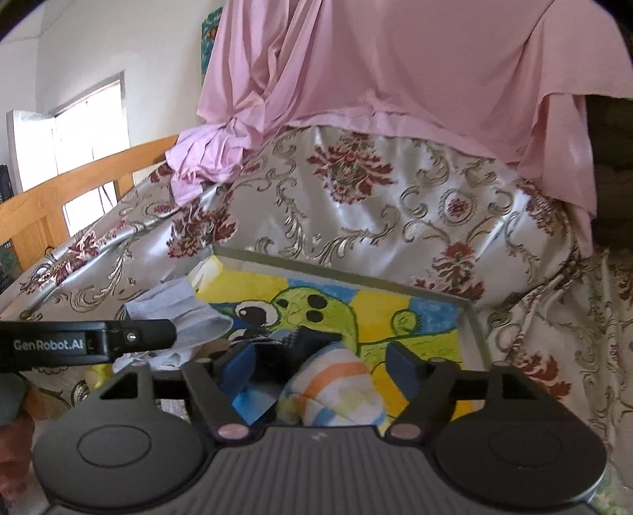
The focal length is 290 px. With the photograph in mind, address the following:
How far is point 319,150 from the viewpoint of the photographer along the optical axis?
0.516 metres

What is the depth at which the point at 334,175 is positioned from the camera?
0.488m

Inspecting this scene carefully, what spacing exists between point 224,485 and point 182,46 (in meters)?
1.303

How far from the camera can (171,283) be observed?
0.236 m

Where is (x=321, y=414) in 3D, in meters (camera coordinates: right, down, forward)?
(0.001, 0.081, 0.160)

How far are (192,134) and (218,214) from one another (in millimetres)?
323

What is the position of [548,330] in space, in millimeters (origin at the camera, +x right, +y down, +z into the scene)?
(315, 76, 312)

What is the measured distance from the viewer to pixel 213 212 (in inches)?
18.34

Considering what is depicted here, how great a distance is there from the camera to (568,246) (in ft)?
1.224

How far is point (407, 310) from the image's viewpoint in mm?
352

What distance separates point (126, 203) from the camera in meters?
0.441

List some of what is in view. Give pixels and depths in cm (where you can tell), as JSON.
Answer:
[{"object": "white sock", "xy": [178, 313], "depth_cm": 21.8}, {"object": "striped sock", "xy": [336, 388], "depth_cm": 17.4}, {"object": "wooden rail", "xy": [59, 202]}, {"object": "tray", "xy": [342, 305], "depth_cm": 35.2}, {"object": "dark patterned sock", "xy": [285, 345], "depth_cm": 21.5}]

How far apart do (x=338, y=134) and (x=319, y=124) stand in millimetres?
63

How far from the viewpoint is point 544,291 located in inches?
13.74

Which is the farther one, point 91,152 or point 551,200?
point 91,152

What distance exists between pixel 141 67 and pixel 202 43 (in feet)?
1.177

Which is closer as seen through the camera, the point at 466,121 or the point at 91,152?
the point at 466,121

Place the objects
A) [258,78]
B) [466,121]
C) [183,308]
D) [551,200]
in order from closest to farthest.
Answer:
[183,308]
[551,200]
[466,121]
[258,78]
